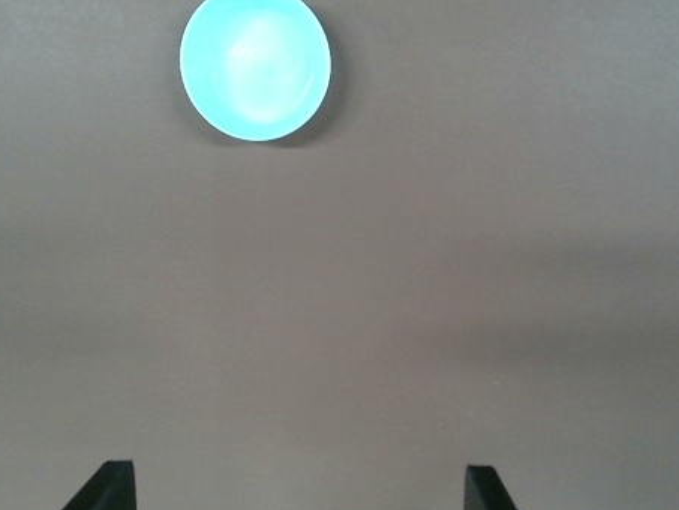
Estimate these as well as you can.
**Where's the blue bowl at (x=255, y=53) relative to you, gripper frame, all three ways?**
Left by 0.060 m / up by 0.199 m / forward by 0.344 m

